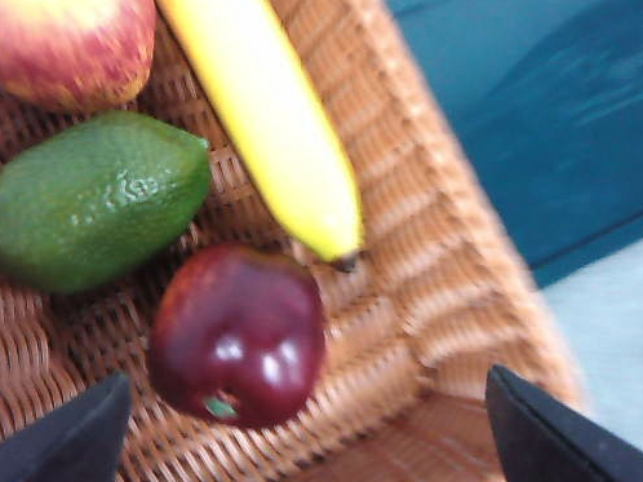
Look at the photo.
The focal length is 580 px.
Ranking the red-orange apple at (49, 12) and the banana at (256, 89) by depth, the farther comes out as the banana.
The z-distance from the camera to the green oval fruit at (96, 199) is 19.6 centimeters.
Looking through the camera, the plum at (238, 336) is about 18.9 centimeters away.
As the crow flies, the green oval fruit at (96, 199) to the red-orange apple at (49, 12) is 6.4 centimeters.
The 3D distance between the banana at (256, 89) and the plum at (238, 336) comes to 9.8 centimeters.
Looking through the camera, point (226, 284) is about 19.4 centimeters away.
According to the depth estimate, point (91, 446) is 10.3 centimeters from the camera.
